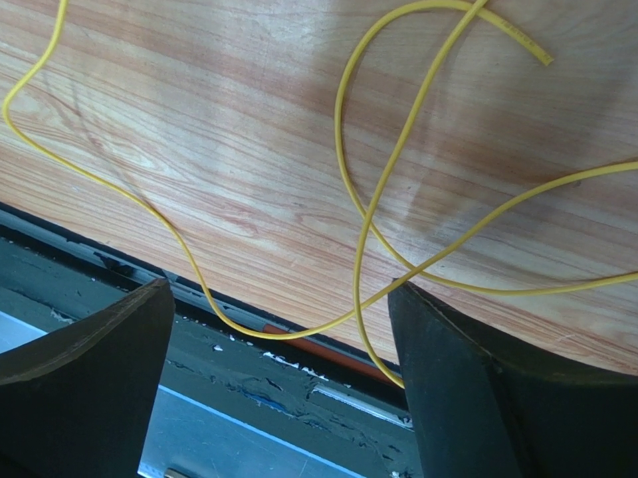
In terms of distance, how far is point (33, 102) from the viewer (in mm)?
169

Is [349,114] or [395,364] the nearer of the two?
[349,114]

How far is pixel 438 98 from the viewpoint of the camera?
120mm

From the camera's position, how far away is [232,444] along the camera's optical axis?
0.383 m

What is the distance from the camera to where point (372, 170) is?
0.466ft

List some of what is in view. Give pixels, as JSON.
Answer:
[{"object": "yellow cable", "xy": [369, 230]}]

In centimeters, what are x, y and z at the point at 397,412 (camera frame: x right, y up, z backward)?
(4.4, -9.9, -24.9)

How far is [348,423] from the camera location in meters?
0.277

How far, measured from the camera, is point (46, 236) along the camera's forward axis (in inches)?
10.01

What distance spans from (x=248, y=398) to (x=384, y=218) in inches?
7.81

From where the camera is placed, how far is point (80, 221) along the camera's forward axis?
220 millimetres

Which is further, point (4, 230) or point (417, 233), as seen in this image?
point (4, 230)

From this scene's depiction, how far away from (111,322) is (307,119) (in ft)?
0.273

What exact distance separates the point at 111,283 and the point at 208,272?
0.086 m

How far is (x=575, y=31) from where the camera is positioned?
100mm

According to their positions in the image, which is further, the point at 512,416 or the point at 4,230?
the point at 4,230

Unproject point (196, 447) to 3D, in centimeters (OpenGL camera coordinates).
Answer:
(-12.7, -21.6, -43.2)
